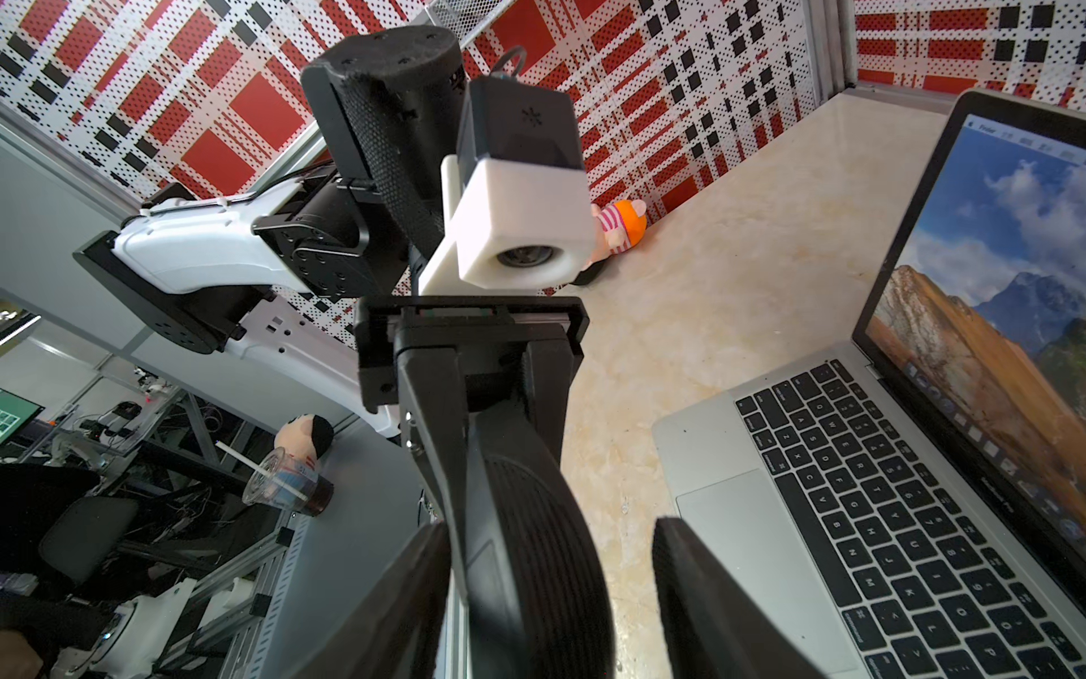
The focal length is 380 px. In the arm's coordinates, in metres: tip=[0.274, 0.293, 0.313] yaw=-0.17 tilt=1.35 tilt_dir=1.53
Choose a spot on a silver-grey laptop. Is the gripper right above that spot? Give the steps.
Silver-grey laptop: at (877, 482)
Where the gripper would land: (548, 551)
Offset right in the picture ≈ 0.132 m
Offset up in the picture ≈ 0.114 m
Picture right, in the arm's axes = (cos(yaw), sin(yaw)) = (cos(-0.17), sin(-0.17)) = (0.986, -0.169)
Picture up, in the arm's axes = (-sin(yaw), cos(yaw)) = (0.169, 0.986)
Move = offset right · picture right + offset up · picture up = 0.132 · (0.986, -0.169) + 0.114 · (0.169, 0.986) = (0.149, 0.090) m
New position = tip + move = (0.274, 0.293) + (0.149, 0.090) = (0.423, 0.383) m
Distance to move = √(0.149² + 0.090²) = 0.174 m
Lined up (within 0.02 m)? 0.174 ≥ 0.02, so no
